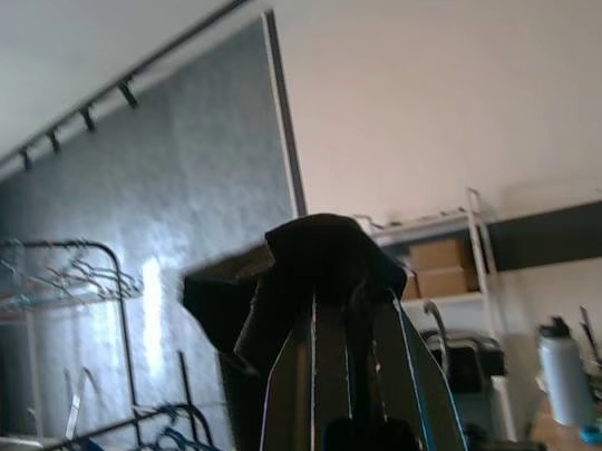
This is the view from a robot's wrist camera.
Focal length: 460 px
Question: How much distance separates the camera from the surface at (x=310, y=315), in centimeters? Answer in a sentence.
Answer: The camera sees the surface at (x=310, y=315) at a depth of 8.6 cm.

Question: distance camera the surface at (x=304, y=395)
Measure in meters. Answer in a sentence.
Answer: From where the picture was taken, the surface at (x=304, y=395) is about 0.072 m away.

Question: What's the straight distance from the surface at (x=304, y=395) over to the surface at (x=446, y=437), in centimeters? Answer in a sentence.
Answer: The surface at (x=446, y=437) lies at a distance from the surface at (x=304, y=395) of about 2.2 cm.

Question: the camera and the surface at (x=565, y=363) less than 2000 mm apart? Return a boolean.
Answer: true

